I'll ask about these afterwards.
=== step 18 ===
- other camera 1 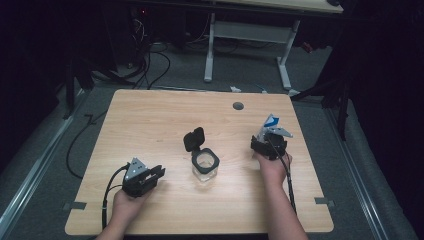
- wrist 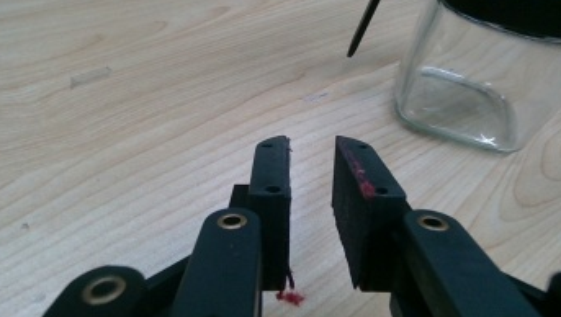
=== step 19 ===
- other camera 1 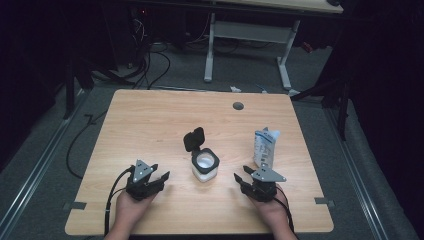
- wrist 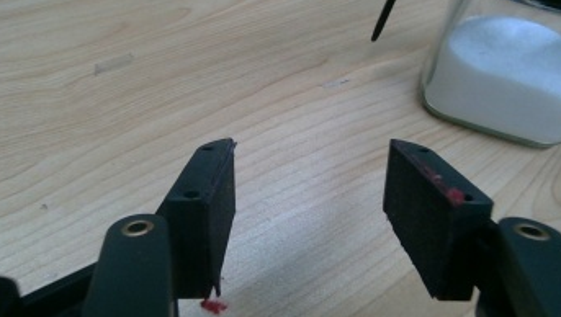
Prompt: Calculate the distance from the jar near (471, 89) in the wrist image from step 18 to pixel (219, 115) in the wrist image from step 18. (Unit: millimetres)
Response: The distance of the jar near (471, 89) in the wrist image from step 18 from pixel (219, 115) in the wrist image from step 18 is about 124 mm.

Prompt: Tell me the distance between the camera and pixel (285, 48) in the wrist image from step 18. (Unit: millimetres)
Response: The camera is separated from pixel (285, 48) in the wrist image from step 18 by 234 mm.

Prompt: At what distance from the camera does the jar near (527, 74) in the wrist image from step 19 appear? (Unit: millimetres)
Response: The camera sees the jar near (527, 74) in the wrist image from step 19 at a depth of 148 mm.

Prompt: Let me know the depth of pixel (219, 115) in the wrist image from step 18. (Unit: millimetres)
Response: As far as I can tell, pixel (219, 115) in the wrist image from step 18 is 186 mm from the camera.

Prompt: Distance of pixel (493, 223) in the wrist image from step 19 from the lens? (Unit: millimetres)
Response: The camera is separated from pixel (493, 223) in the wrist image from step 19 by 69 mm.

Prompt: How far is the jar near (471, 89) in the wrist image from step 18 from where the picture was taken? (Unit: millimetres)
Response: From where the picture was taken, the jar near (471, 89) in the wrist image from step 18 is about 166 mm away.

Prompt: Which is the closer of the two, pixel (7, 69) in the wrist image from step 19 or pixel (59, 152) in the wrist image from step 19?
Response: When pixel (7, 69) in the wrist image from step 19 and pixel (59, 152) in the wrist image from step 19 are compared by distance to the camera, the closer is pixel (59, 152) in the wrist image from step 19.

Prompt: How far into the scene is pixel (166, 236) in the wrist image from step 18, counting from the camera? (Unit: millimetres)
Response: As far as I can tell, pixel (166, 236) in the wrist image from step 18 is 139 mm from the camera.

